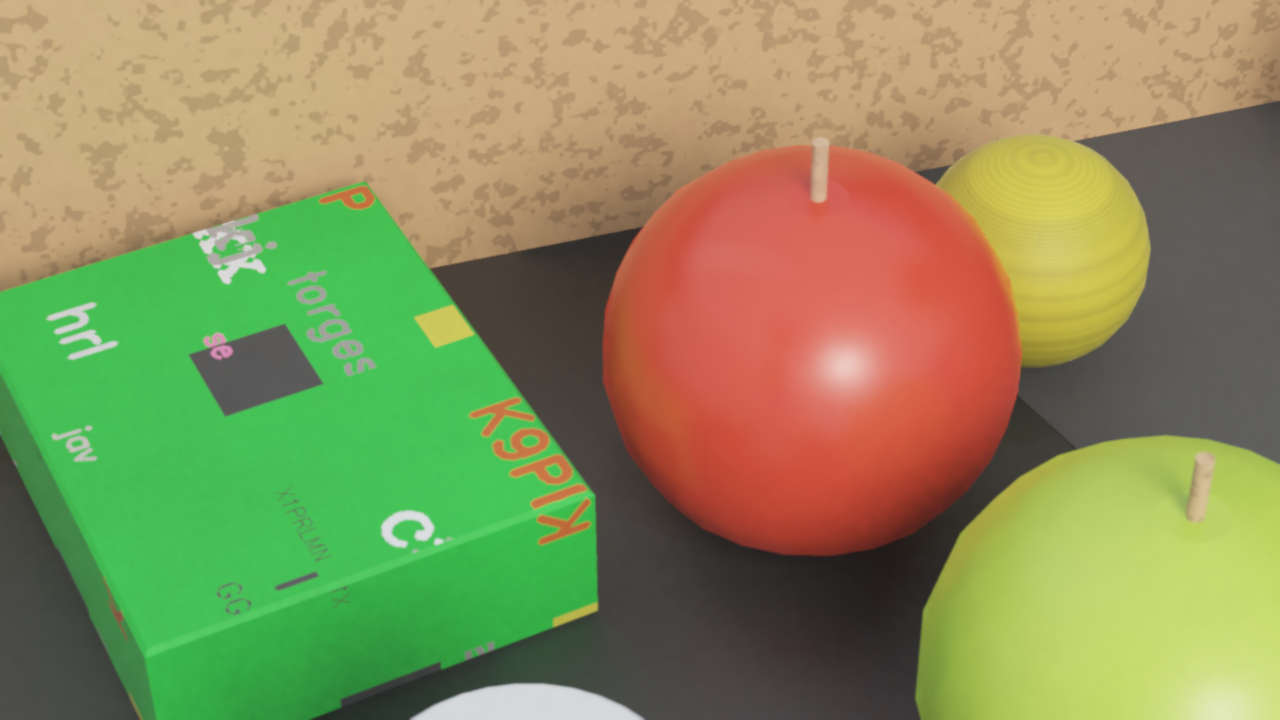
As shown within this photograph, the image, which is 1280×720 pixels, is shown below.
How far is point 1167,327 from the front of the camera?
463 mm

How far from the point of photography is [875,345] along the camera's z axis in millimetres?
381

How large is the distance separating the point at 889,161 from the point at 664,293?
44mm

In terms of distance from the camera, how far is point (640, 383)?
0.395m

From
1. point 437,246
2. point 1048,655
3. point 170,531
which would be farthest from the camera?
point 437,246

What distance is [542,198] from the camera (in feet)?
1.559

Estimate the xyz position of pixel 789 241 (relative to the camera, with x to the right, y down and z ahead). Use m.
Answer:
(0.022, -0.018, 0.387)

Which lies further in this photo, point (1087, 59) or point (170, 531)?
point (1087, 59)

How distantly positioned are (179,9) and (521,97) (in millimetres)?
64

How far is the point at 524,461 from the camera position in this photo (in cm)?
39.9

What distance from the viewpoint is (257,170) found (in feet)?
1.484

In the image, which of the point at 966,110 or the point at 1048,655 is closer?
the point at 1048,655

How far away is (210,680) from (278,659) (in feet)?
0.034

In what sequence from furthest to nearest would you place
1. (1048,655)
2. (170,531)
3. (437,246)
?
(437,246), (170,531), (1048,655)

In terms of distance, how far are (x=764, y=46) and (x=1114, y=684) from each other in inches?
6.87

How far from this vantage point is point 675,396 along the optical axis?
1.278 ft

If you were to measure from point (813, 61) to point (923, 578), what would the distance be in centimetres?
10.6

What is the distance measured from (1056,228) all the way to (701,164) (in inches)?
3.12

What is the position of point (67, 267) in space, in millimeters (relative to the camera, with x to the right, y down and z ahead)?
(-99, -16, 453)

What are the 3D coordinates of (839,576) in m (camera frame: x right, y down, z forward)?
(0.032, 0.035, 0.418)

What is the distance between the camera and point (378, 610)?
1.271ft

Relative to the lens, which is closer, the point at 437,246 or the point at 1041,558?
the point at 1041,558

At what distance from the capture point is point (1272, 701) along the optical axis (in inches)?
12.84
